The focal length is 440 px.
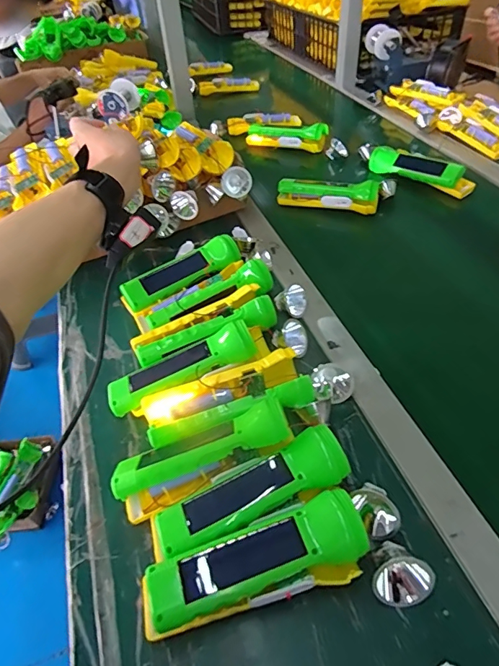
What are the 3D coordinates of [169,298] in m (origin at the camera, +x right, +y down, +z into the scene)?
(-0.104, -0.049, 0.567)

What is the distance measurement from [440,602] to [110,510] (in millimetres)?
279

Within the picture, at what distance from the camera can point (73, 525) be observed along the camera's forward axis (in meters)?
0.41

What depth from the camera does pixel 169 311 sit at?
20.70 inches

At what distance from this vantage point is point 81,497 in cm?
42.9

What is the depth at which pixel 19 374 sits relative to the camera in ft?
4.71

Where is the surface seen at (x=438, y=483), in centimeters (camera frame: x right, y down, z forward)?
(16.8, 12.9, 41.1)

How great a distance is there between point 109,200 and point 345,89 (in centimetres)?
93.0

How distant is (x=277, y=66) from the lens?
1.45 metres

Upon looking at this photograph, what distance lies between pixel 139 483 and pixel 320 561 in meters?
0.16

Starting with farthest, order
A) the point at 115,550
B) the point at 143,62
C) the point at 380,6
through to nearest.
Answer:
1. the point at 143,62
2. the point at 380,6
3. the point at 115,550

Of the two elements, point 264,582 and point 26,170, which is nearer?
point 264,582

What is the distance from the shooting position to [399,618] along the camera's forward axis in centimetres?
35.2

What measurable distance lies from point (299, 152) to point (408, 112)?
27.5 centimetres

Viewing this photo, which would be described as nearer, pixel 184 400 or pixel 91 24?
pixel 184 400

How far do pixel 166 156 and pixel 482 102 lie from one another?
666 mm

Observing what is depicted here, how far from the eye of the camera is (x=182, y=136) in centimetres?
67.7

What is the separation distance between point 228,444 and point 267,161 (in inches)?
27.65

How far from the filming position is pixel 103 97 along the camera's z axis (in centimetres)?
79.5

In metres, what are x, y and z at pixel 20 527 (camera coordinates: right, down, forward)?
(-0.539, 0.445, 1.084)

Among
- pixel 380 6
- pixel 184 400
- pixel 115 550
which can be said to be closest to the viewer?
pixel 115 550

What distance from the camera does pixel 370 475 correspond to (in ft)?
1.37

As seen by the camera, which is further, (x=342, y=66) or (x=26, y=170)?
(x=342, y=66)
